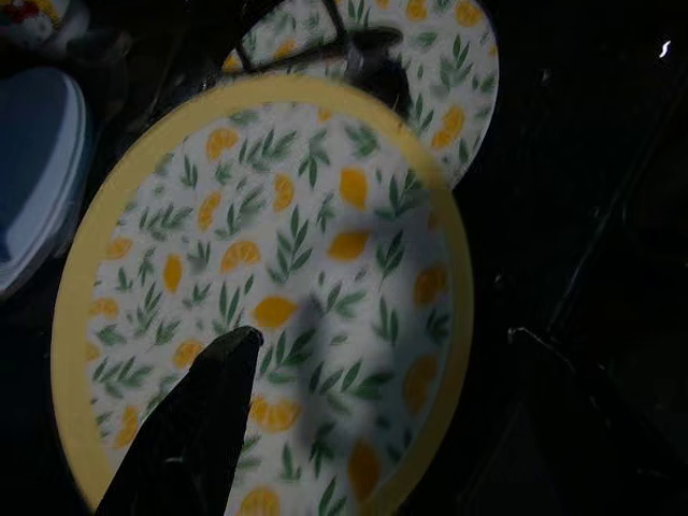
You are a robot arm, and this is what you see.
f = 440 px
1. Judging by depth only, is the spot at (116, 370) nearer to the viewer than the spot at (290, 366)?
nope
2. Estimate the true distance between the spot at (290, 366) and the spot at (160, 210). (in meters)
0.114 m
3. Depth comparison between the spot at (208, 244) and the spot at (440, 228): which is farther?
the spot at (208, 244)
4. depth check: the spot at (401, 357) beyond the spot at (160, 210)?
nope
5. From the camera's point of view, is the spot at (462, 34) more than 0.3 m away?
nope
6. What's the 3D distance the spot at (462, 34) to the spot at (401, 357) (meters)?
0.178 m
7. Please estimate how far the spot at (440, 228) lies from the spot at (116, 370). (in meters)
0.170 m
